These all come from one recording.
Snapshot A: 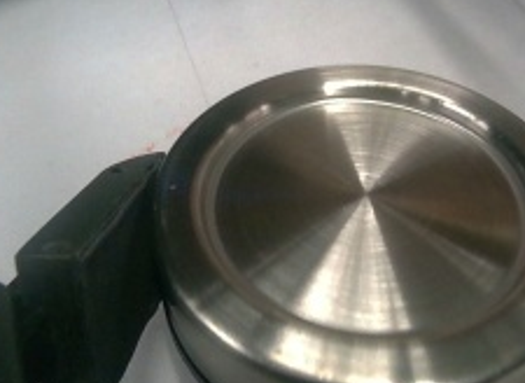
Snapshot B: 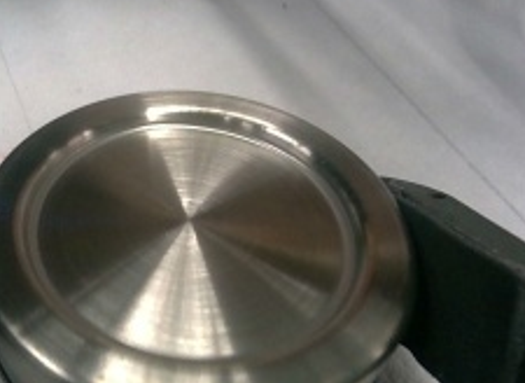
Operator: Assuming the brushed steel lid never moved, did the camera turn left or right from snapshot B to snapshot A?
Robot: left
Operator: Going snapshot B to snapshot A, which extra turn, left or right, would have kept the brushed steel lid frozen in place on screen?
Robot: right
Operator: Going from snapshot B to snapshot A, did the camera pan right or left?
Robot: left
